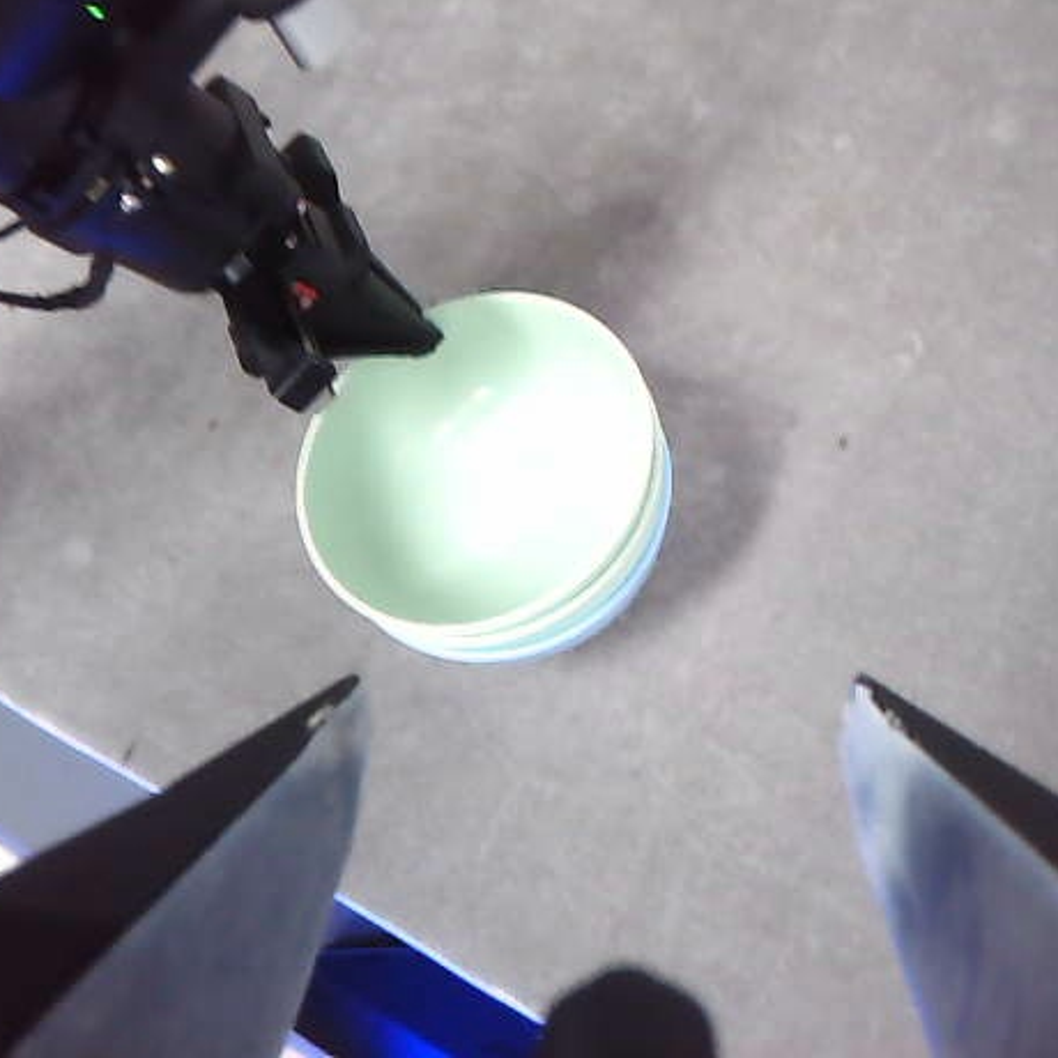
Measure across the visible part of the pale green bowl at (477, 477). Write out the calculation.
Actual size ≈ 13.6 cm
Edge pixels: (323, 578), (631, 361)
Size in the image = √((631 − 323)² + (578 − 361)²) = 377 px
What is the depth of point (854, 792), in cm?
12.5
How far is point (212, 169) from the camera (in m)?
0.319
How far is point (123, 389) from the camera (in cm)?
52.5
